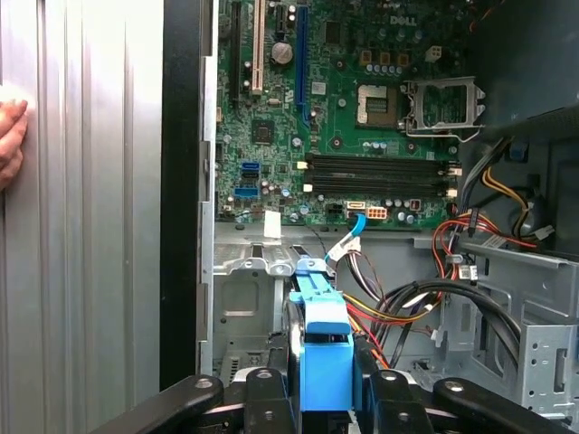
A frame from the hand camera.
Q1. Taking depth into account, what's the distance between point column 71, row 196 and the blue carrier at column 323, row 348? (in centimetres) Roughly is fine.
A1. Approximately 31 centimetres.

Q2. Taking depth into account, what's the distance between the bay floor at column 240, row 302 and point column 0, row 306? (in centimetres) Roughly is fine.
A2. Approximately 23 centimetres.

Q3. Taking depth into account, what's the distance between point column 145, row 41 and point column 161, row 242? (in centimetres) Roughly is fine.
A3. Approximately 25 centimetres.

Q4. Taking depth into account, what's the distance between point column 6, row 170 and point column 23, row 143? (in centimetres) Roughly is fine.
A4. Approximately 3 centimetres.

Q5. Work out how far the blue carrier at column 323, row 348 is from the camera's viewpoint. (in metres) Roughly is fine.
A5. The depth is 0.14 metres.

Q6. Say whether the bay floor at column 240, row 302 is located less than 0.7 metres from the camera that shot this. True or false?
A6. true

